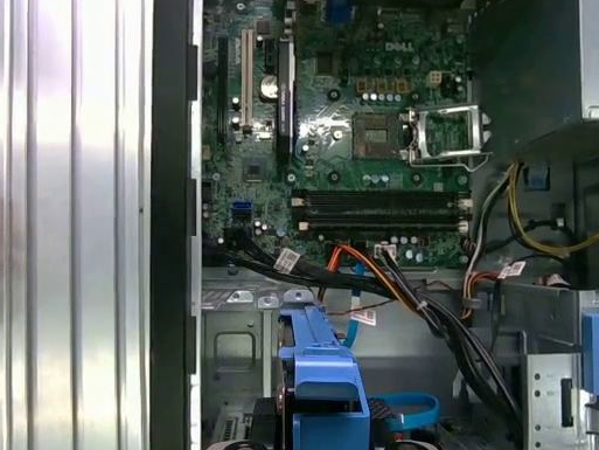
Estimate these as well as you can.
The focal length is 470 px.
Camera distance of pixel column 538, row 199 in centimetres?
44.3

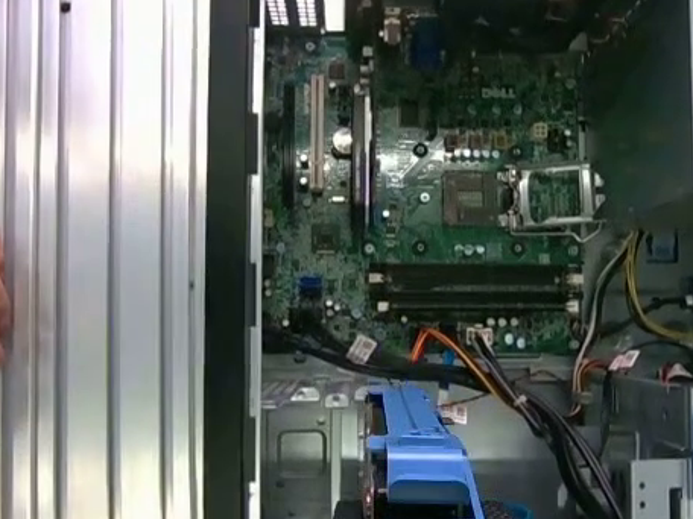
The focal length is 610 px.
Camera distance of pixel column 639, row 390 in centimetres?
35.7

